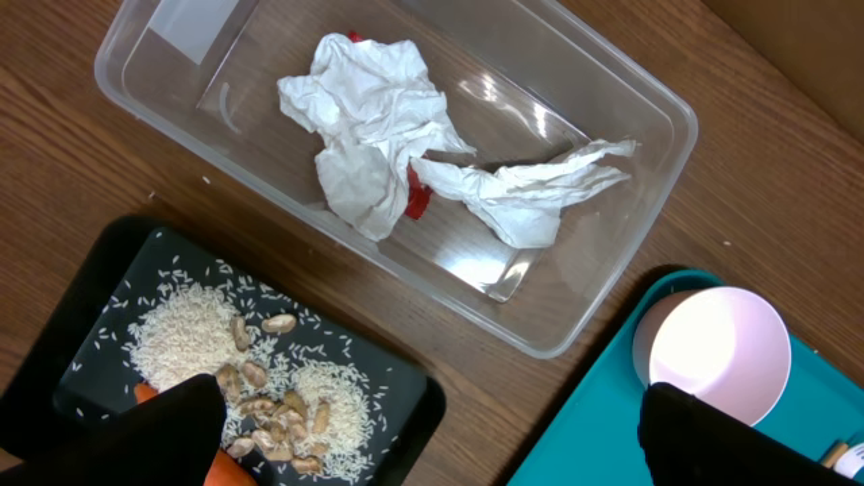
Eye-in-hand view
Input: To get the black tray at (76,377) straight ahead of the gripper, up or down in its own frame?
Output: down
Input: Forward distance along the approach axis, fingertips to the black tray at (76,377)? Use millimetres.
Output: 179 mm
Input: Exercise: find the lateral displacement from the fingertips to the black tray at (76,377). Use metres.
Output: left by 0.271 m
